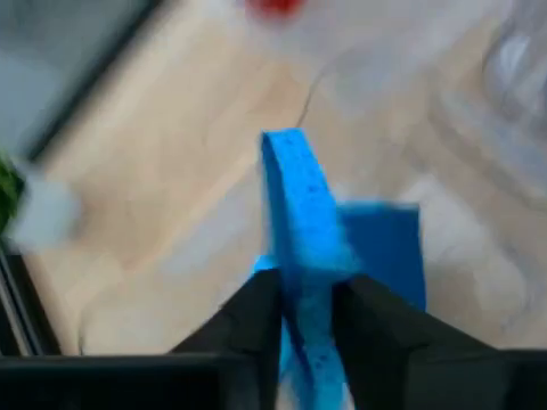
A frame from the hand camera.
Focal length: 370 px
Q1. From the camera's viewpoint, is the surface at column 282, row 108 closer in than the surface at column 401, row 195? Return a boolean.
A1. False

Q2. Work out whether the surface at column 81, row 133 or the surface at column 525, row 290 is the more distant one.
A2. The surface at column 81, row 133

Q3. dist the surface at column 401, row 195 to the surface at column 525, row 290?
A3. 9.9 cm

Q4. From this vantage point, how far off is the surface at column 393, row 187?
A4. 28.3 cm

